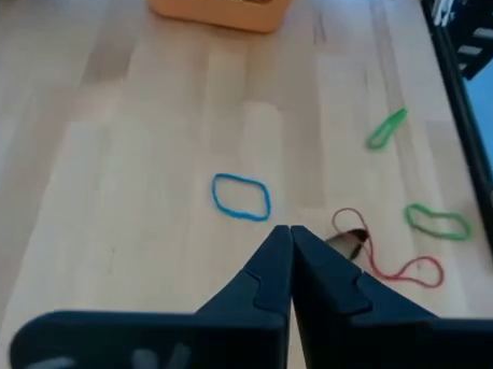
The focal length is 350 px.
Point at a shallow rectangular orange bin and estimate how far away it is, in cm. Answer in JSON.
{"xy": [182, 4], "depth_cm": 43.3}
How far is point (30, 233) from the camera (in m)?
0.314
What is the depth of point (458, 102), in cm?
46.8
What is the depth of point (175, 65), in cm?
42.6
